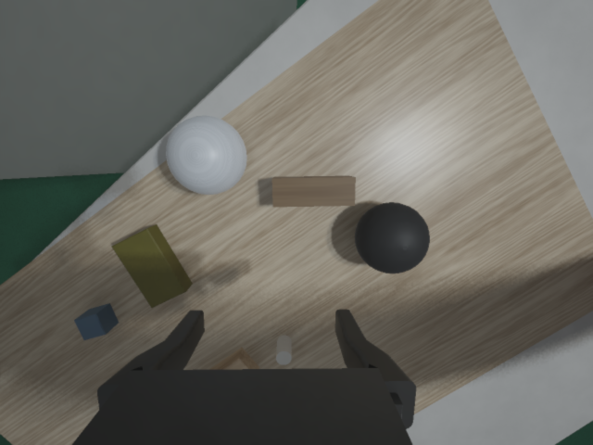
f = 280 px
(1) Can you tell how far the cap seen at column 283, row 349 is from the camera?
Solution: 29.6 cm, roughly.
(2) In terms of depth, which comes first from the camera: the ball seen at column 392, row 237 or the spot at pixel column 56, row 285?
Solution: It's the ball seen at column 392, row 237.
(3) Which sits further from the lens, the spot at pixel column 161, row 74 or the block seen at column 313, row 191?
Solution: Probably the spot at pixel column 161, row 74.
(4) Given 12 cm, is the cube seen at column 96, row 322 nearer the camera than that? Answer yes or no.
Solution: no
(5) Estimate the distance between the camera and the spot at pixel column 225, row 115.
Solution: The camera is 27.3 cm from the spot at pixel column 225, row 115.
(6) Measured from the camera, is the spot at pixel column 105, row 91 farther than the spot at pixel column 331, row 111? Answer yes or no.
Solution: yes
